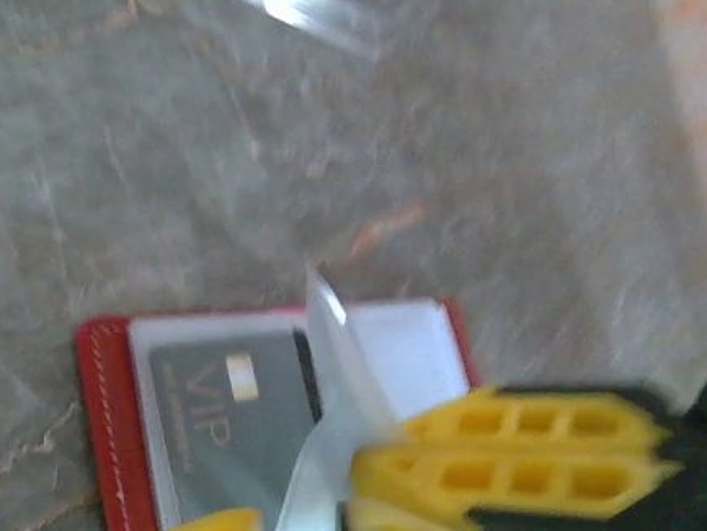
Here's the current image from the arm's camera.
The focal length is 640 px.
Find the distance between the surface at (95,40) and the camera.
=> 16.4 cm
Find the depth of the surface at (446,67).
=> 31.3 cm
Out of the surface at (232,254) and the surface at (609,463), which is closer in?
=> the surface at (609,463)
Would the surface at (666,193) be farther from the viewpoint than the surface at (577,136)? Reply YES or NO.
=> YES
